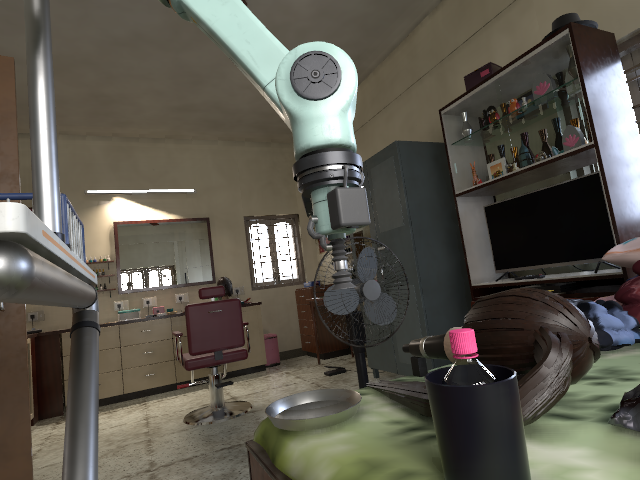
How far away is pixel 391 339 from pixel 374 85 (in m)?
2.547

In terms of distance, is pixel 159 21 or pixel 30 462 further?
pixel 159 21

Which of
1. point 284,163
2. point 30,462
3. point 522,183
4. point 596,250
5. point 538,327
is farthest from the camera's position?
point 284,163

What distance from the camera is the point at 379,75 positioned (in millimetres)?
4013

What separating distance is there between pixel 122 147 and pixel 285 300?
279.1 cm

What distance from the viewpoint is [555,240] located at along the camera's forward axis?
86.07 inches

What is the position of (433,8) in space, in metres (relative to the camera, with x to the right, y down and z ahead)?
(0.930, -1.896, 3.266)

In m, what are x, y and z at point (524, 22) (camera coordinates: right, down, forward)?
(1.319, -1.403, 2.572)

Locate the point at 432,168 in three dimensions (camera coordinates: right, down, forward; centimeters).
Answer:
(88.7, -56.4, 314.3)

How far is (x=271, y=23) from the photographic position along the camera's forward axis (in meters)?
3.185

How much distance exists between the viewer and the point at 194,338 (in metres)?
2.911

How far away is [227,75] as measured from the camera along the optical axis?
3.838 meters

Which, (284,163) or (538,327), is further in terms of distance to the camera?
(284,163)

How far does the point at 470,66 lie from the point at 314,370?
323.9 cm

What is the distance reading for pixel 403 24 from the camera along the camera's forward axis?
3.421m

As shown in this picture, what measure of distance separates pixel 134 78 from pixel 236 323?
8.098 feet

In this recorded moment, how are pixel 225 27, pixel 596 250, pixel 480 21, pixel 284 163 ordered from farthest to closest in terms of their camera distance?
pixel 284 163 → pixel 480 21 → pixel 596 250 → pixel 225 27

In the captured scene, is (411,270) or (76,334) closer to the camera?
(76,334)

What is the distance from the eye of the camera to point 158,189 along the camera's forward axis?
4.901 m

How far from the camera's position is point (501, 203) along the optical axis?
248.5 cm

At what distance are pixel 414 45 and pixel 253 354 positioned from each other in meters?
3.590

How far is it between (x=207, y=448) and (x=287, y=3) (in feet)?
10.245

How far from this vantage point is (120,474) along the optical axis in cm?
220.4
